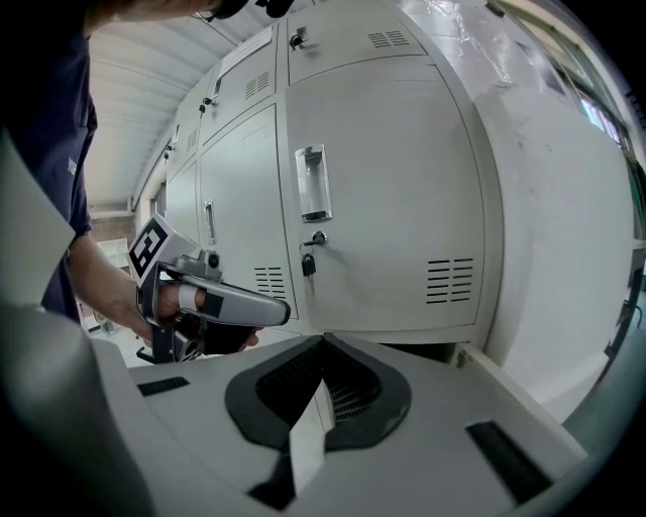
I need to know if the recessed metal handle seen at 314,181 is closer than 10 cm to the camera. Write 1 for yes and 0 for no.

0

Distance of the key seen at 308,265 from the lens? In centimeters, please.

17.8 cm

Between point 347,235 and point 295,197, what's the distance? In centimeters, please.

9.5 cm

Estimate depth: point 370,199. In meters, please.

0.179 m

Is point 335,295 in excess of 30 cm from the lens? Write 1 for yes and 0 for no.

0

